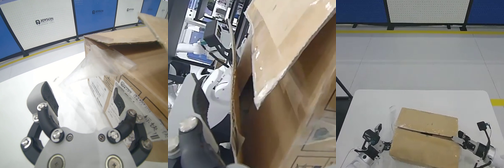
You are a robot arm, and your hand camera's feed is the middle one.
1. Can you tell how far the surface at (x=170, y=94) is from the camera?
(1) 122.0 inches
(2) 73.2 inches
(2) 73.2 inches
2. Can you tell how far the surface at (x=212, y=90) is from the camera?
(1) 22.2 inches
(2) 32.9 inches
(1) 22.2 inches
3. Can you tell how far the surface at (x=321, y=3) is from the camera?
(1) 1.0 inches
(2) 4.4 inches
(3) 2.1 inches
(2) 4.4 inches
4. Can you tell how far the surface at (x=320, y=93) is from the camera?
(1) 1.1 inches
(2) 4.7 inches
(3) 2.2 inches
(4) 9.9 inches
(2) 4.7 inches
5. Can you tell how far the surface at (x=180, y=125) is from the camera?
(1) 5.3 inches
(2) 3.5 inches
(2) 3.5 inches
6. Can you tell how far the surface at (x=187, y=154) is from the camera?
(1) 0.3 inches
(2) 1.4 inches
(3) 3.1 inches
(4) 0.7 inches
(3) 3.1 inches
